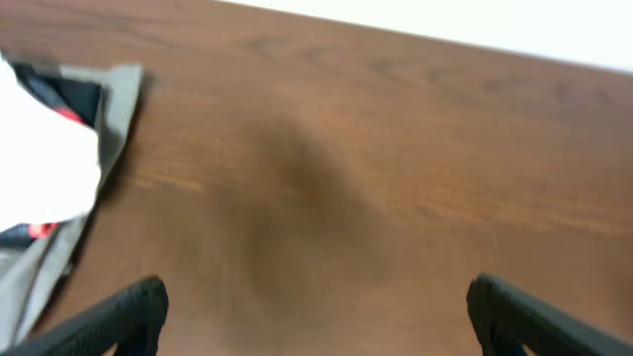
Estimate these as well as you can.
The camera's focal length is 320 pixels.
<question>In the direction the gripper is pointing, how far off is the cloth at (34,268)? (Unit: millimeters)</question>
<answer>That'd be 140 millimeters.</answer>
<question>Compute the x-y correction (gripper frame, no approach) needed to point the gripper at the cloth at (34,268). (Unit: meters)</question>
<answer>The gripper should go 0.244 meters left and 0.117 meters down.</answer>
